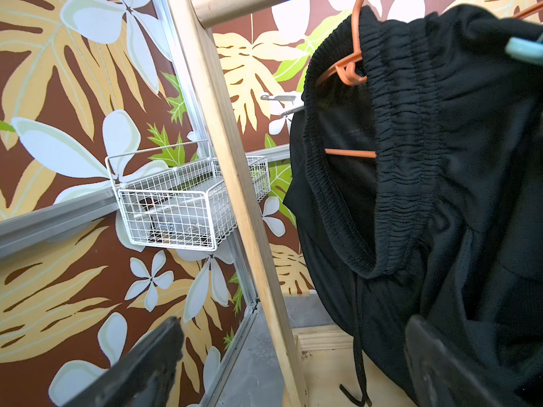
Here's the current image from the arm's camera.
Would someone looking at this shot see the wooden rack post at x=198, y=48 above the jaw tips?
Yes
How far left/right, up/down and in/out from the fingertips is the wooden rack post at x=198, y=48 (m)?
Left by 0.087 m, up by 0.111 m and forward by 0.183 m
